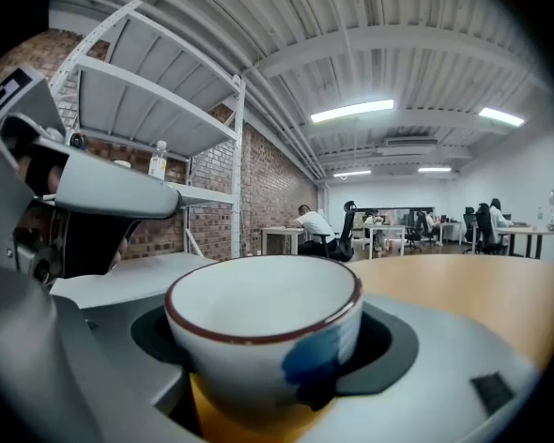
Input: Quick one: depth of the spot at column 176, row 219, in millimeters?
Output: 1022
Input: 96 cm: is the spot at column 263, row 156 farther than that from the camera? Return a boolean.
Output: True
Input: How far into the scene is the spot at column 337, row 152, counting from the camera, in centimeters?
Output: 361.2
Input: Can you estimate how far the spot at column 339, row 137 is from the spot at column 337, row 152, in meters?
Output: 0.717
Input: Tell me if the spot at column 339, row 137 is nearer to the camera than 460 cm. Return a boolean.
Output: True
